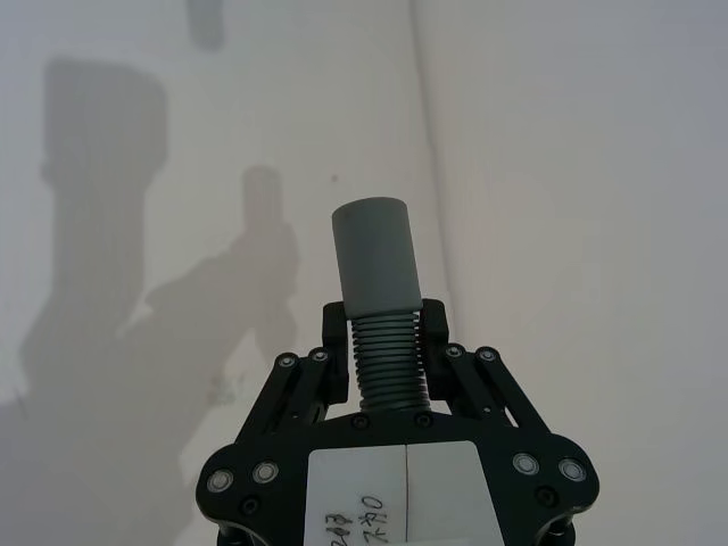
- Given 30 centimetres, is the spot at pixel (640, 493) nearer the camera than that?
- No
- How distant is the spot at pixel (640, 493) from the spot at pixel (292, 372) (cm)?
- Around 37.4 centimetres.
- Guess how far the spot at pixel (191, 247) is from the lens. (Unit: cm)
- Looks like 19.7 centimetres.
